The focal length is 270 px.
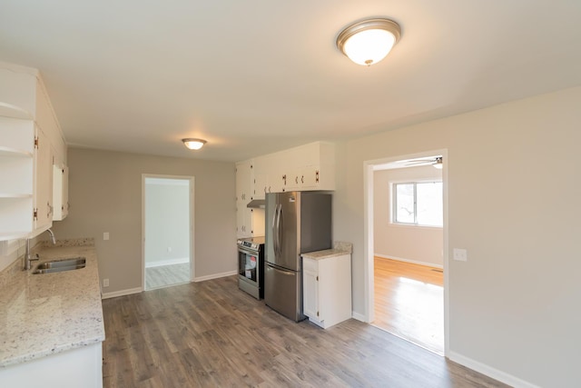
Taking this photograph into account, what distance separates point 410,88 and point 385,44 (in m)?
0.82

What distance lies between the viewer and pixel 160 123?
2949mm

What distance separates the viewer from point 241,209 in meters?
5.77

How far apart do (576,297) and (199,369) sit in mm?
3255

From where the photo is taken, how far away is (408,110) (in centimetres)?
256

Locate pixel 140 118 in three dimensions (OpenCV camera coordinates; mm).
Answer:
(-1560, -782, 2797)

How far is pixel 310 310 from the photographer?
3.54m

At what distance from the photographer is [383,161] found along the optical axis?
342 centimetres

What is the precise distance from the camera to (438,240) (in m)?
6.43

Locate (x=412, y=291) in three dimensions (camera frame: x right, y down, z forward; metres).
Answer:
(2.16, 1.72, 4.77)

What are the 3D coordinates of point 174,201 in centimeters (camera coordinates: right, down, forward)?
(-314, 20, 731)

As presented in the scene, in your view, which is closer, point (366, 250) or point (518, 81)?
point (518, 81)

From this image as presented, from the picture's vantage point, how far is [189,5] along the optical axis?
1181mm

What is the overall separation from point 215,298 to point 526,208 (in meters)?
4.24

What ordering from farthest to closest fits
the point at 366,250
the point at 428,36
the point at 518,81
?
the point at 366,250 → the point at 518,81 → the point at 428,36

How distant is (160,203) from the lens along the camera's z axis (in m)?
7.09

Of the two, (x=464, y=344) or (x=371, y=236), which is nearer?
(x=464, y=344)

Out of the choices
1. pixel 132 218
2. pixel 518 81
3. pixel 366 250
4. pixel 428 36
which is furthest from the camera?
pixel 132 218

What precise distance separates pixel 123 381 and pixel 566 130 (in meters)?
4.28

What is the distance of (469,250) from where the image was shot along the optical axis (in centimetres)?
264

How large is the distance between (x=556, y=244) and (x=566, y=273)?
226mm

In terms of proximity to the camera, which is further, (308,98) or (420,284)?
(420,284)

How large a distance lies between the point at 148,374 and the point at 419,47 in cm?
339
